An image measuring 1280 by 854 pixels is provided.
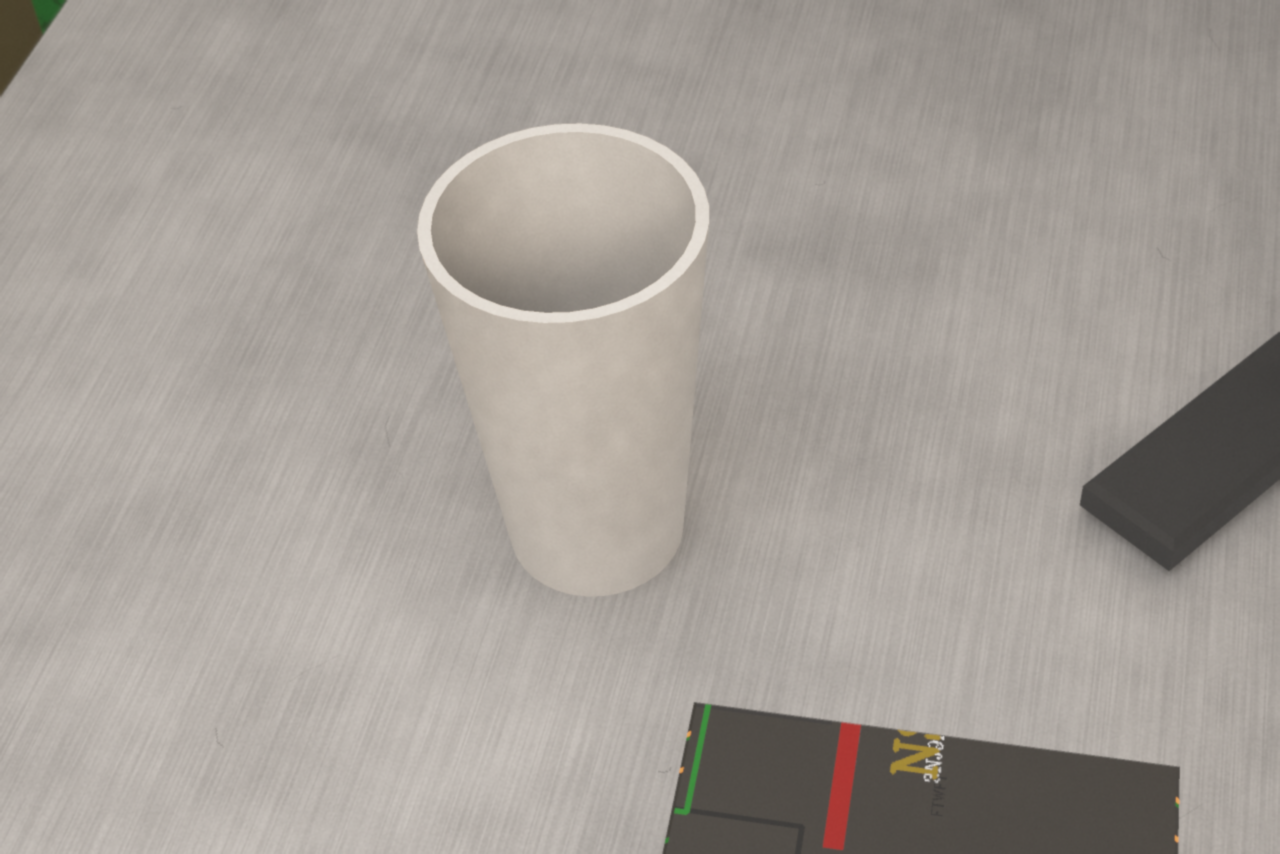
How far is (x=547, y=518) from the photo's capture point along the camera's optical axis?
0.494m

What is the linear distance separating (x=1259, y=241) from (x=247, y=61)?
1.096 ft

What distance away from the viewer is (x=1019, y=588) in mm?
515

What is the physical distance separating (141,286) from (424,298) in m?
0.087

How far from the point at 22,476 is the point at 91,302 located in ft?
0.225

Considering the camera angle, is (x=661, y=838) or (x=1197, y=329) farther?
(x=1197, y=329)

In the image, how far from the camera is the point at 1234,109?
634mm

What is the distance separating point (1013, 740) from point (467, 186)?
18.6cm

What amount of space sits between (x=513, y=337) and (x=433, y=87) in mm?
247

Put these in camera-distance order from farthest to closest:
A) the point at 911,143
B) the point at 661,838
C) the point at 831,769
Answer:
the point at 911,143 > the point at 661,838 > the point at 831,769

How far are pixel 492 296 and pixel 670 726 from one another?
114 mm

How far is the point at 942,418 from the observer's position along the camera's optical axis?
55.4cm

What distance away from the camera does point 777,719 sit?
41.8 centimetres

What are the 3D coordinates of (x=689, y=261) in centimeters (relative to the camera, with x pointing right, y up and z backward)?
(1.1, 3.6, -44.1)

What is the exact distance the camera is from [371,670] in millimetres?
508

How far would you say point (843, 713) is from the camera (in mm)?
492

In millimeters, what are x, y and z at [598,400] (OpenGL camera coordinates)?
(-9, 6, -454)

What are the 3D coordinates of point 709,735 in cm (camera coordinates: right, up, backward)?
(1.4, -6.4, -41.7)

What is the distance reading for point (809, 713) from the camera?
1.617 feet

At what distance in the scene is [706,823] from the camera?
0.403 meters

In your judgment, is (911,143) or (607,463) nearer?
(607,463)

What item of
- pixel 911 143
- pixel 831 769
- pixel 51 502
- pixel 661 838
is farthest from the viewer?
pixel 911 143
